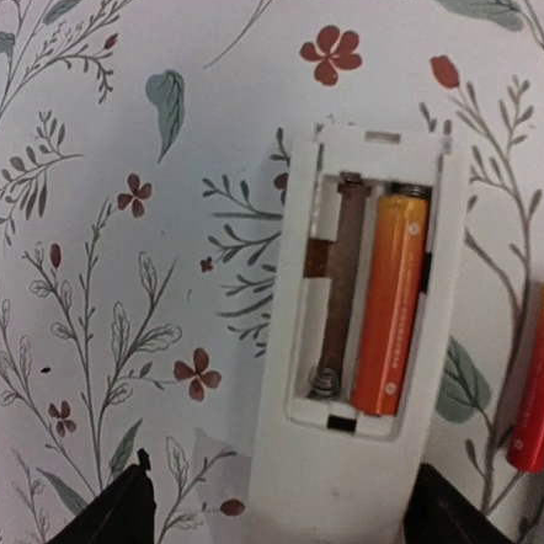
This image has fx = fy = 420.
**Toward the orange-and-black battery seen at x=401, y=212 in the image: is the white casing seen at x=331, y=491 moved up or down?**
Up

**Is it left or right that the orange-and-black battery needs to move in order to be horizontally centred in the image?**
Left

**Is the end effector's horizontal position to the left of the white casing? True or false?**
True

